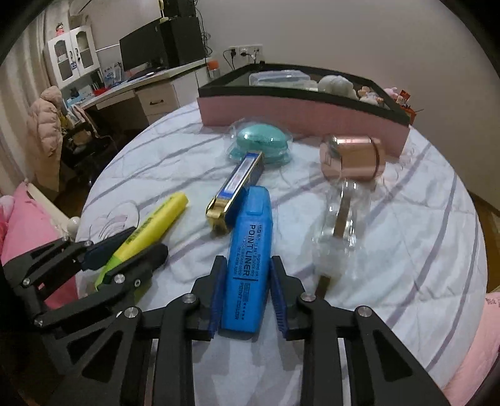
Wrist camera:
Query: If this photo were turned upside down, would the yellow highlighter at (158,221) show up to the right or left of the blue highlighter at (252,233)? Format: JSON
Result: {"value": "right"}
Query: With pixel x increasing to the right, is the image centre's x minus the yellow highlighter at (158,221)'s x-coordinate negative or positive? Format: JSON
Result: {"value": "positive"}
